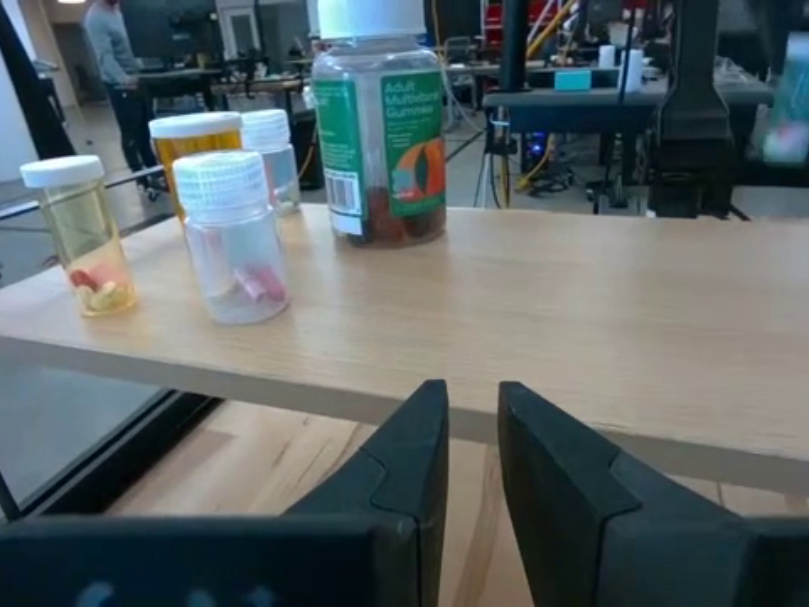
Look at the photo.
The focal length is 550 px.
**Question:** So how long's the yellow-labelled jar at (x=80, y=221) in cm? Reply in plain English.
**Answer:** The span of the yellow-labelled jar at (x=80, y=221) along its longest direction is 6.3 cm.

